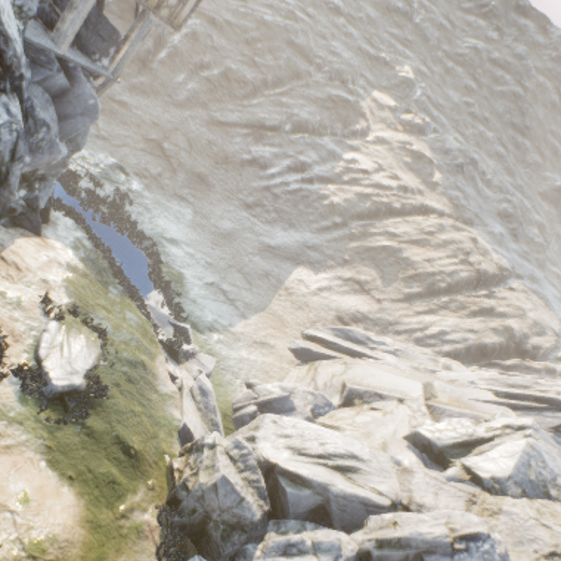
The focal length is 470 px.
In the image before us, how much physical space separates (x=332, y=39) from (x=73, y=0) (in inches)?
2098

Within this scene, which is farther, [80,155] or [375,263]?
[375,263]

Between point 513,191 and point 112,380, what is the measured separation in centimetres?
7549

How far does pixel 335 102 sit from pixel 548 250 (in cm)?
4307

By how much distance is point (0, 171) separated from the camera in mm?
12704

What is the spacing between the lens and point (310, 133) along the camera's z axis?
164ft

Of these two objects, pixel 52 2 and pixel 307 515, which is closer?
pixel 307 515

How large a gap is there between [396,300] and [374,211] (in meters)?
10.5

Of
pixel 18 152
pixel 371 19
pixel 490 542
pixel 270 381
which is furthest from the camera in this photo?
pixel 371 19

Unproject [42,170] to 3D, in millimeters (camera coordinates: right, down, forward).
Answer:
(-8875, -4034, 17100)

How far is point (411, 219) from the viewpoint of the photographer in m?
48.9

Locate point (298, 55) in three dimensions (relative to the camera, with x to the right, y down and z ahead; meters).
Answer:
(1.46, -24.02, 56.21)

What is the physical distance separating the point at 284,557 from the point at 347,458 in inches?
209

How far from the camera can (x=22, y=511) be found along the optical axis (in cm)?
945

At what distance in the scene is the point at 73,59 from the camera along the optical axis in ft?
61.7

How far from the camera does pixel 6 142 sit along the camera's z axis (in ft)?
40.1

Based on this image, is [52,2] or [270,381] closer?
[52,2]

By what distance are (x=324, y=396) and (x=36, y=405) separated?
15.2 meters

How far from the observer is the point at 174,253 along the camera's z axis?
96.4 feet

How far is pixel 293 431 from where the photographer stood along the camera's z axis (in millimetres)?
18904

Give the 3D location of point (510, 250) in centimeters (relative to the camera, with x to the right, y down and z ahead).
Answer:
(2720, -303, 6309)

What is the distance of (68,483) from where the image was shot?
37.4 feet

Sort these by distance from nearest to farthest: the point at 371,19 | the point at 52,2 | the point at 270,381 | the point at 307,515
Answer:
the point at 307,515, the point at 52,2, the point at 270,381, the point at 371,19
